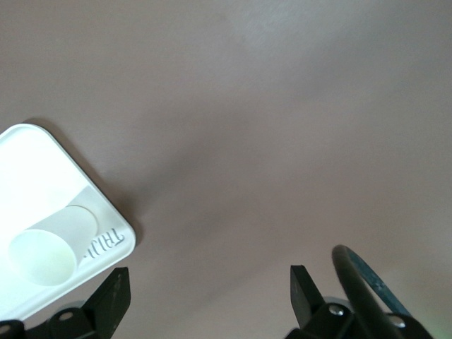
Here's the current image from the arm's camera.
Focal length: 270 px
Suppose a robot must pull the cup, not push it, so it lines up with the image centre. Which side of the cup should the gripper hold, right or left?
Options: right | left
right
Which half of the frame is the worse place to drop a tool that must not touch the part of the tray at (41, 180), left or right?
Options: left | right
left
